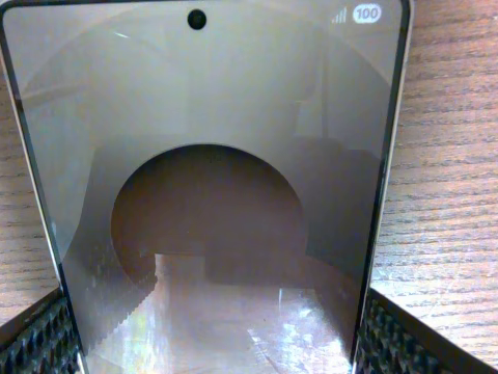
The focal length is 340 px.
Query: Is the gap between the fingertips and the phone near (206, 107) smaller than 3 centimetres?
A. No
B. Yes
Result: A
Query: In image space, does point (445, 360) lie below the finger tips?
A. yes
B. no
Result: A
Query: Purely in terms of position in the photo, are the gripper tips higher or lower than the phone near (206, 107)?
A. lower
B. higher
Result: A
